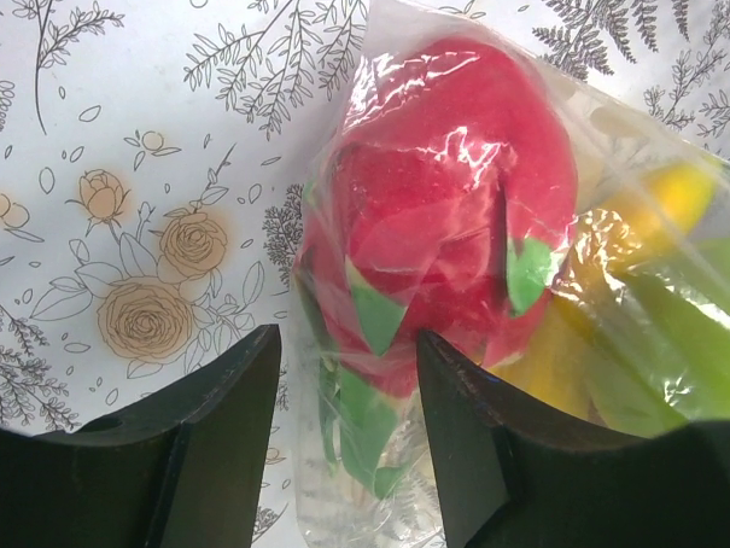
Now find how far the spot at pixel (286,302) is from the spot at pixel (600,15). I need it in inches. Straight line: 7.6 inches.
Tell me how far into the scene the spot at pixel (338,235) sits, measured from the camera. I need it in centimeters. About 14.0 centimeters from the camera.
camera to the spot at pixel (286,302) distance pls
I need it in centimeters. Estimated at 21.8 centimeters.
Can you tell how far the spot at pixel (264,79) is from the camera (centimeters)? Roughly 18.8 centimeters.
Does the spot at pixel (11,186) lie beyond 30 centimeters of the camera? Nope.
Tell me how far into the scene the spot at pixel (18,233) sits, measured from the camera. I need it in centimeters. Somewhere near 18.0 centimeters.
